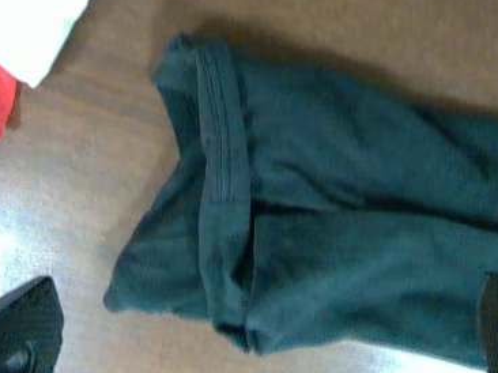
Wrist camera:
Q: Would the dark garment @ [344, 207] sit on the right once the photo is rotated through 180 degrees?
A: no
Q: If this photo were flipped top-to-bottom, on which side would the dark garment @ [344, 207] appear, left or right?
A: right
